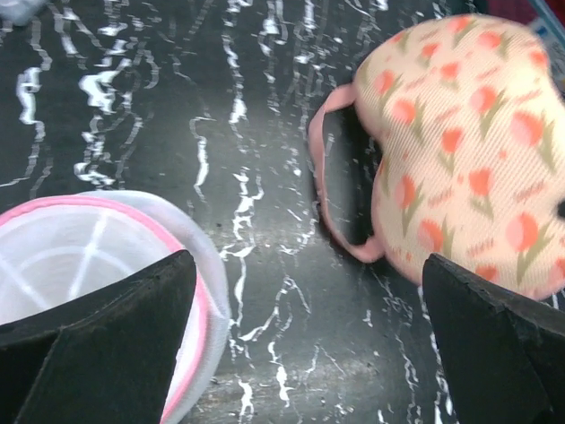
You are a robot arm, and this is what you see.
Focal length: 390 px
What about the pink strap located at 369,251, within 0.2 metres of the jaw tips?
Answer: No
